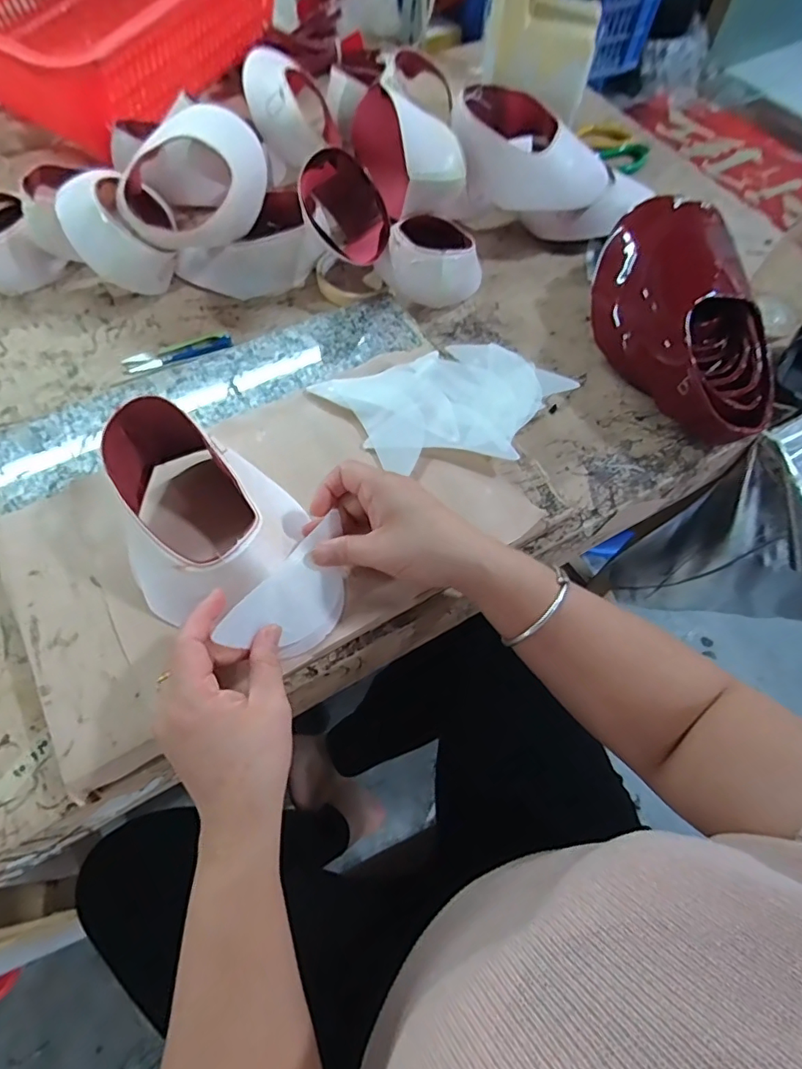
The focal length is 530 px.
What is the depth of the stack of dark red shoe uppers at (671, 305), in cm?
51.5
